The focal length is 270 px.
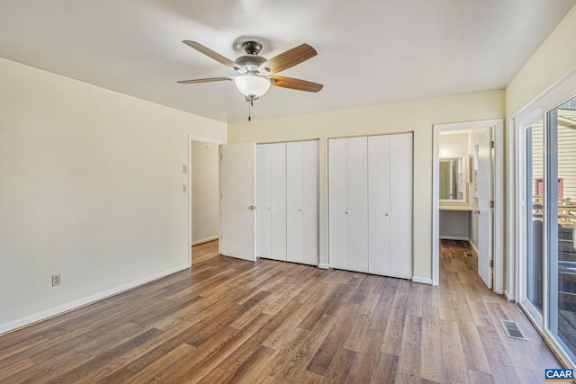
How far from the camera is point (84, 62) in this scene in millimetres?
2416

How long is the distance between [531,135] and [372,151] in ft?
5.42

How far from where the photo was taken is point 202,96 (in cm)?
335

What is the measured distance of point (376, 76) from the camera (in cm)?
274

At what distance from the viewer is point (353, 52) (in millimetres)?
2234

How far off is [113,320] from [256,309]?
4.46 ft

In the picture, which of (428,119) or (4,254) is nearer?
(4,254)

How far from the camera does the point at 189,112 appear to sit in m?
4.13

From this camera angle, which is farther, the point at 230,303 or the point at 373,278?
the point at 373,278

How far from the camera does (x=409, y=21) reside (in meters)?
1.81

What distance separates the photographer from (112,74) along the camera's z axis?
267cm

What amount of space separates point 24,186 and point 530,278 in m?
4.92

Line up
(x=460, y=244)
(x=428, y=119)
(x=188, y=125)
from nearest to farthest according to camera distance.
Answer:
1. (x=428, y=119)
2. (x=188, y=125)
3. (x=460, y=244)

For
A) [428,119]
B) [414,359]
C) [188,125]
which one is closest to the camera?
[414,359]

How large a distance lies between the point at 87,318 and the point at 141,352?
0.98 meters

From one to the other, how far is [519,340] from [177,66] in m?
3.74

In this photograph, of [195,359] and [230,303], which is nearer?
[195,359]

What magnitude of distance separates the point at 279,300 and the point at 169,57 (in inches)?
103

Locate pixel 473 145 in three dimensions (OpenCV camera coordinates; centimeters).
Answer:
(344, -87, 508)

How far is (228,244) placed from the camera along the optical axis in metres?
4.82

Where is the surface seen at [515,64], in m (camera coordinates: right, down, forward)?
(2.05, -1.15, 2.47)

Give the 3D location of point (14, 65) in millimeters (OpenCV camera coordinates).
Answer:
(-2418, -1123, 2426)

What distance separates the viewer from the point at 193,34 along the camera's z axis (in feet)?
6.44
